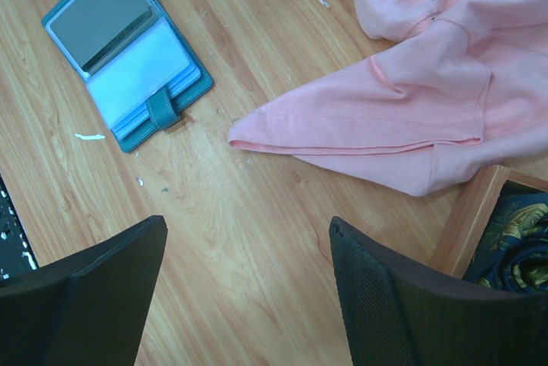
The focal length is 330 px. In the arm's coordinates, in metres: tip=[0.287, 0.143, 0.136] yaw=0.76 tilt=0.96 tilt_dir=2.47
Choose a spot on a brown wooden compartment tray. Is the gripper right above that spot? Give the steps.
Brown wooden compartment tray: pixel (471, 220)
Going straight down, the gripper lands at: (279, 217)
Offset right in the image ≈ 0.122 m
Offset up in the image ≈ -0.001 m
Image right, in the arm's axes = (cos(yaw), sin(yaw)) = (cos(0.76), sin(0.76)) = (0.725, 0.689)
Image up, in the arm's axes = (-sin(yaw), cos(yaw)) = (-0.689, 0.725)
Move = offset right * image right + offset up * image up = 0.122 * (0.725, 0.689) + (-0.001) * (-0.689, 0.725) = (0.089, 0.083) m
Goal = tip + move = (0.287, 0.143) + (0.089, 0.083) = (0.376, 0.226) m
Distance to move = sqrt(0.089^2 + 0.083^2) = 0.122 m
Lined up (within 0.02 m)? 0.122 >= 0.02, so no
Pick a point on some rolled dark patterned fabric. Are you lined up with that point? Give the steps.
Rolled dark patterned fabric: pixel (539, 251)
Going straight down, the gripper lands at: (279, 217)
Offset right in the image ≈ 0.152 m
Offset up in the image ≈ -0.017 m
Image right, in the arm's axes = (cos(yaw), sin(yaw)) = (cos(0.76), sin(0.76)) = (0.725, 0.689)
Image up, in the arm's axes = (-sin(yaw), cos(yaw)) = (-0.689, 0.725)
Move = offset right * image right + offset up * image up = 0.152 * (0.725, 0.689) + (-0.017) * (-0.689, 0.725) = (0.122, 0.092) m
Goal = tip + move = (0.287, 0.143) + (0.122, 0.092) = (0.409, 0.235) m
Distance to move = sqrt(0.122^2 + 0.092^2) = 0.153 m
Lined up (within 0.02 m)? 0.153 >= 0.02, so no
